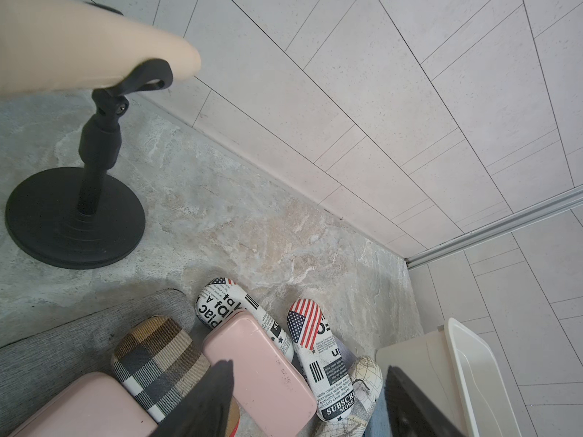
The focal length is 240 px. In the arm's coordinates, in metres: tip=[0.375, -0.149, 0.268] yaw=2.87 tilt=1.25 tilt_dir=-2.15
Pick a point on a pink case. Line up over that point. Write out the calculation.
Pink case: pixel (274, 395)
Spot straight below the gripper: (154, 403)
Error right in the picture ≈ 0.134 m
Error up in the picture ≈ 0.014 m
Picture right, in the arm's axes = (cos(yaw), sin(yaw)) = (cos(2.87), sin(2.87)) = (-0.963, 0.268)
Picture up, in the arm's axes = (-sin(yaw), cos(yaw)) = (-0.268, -0.963)
Move = error right × picture right + error up × picture up = 0.134 × (-0.963, 0.268) + 0.014 × (-0.268, -0.963) = (-0.133, 0.022) m
New position = tip + move = (0.375, -0.149) + (-0.133, 0.022) = (0.242, -0.127) m
Distance to move = √((-0.133)² + 0.022²) = 0.135 m
Lined up already (within 0.02 m)? 0.135 ≥ 0.02, so no
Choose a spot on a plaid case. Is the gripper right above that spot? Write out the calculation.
Plaid case: pixel (159, 363)
Spot straight below the gripper: (154, 403)
Error right in the picture ≈ -0.007 m, after correcting for the viewing angle (in raw pixels, the point is right of the landing spot)
Error up in the picture ≈ 0.027 m
Picture right, in the arm's axes = (cos(yaw), sin(yaw)) = (cos(2.87), sin(2.87)) = (-0.963, 0.268)
Picture up, in the arm's axes = (-sin(yaw), cos(yaw)) = (-0.268, -0.963)
Move = error right × picture right + error up × picture up = -0.007 × (-0.963, 0.268) + 0.027 × (-0.268, -0.963) = (0.000, -0.028) m
New position = tip + move = (0.375, -0.149) + (0.000, -0.028) = (0.375, -0.177) m
Distance to move = √(0.000² + (-0.028)²) = 0.028 m
Lined up (within 0.02 m)? 0.028 ≥ 0.02, so no
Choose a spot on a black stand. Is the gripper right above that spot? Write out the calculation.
Black stand: pixel (74, 214)
Spot straight below the gripper: (154, 403)
Error right in the picture ≈ -0.123 m
Error up in the picture ≈ 0.151 m
Picture right, in the arm's axes = (cos(yaw), sin(yaw)) = (cos(2.87), sin(2.87)) = (-0.963, 0.268)
Picture up, in the arm's axes = (-sin(yaw), cos(yaw)) = (-0.268, -0.963)
Move = error right × picture right + error up × picture up = -0.123 × (-0.963, 0.268) + 0.151 × (-0.268, -0.963) = (0.078, -0.178) m
New position = tip + move = (0.375, -0.149) + (0.078, -0.178) = (0.453, -0.327) m
Distance to move = √(0.078² + (-0.178)²) = 0.194 m
Lined up (within 0.02 m)? 0.194 ≥ 0.02, so no
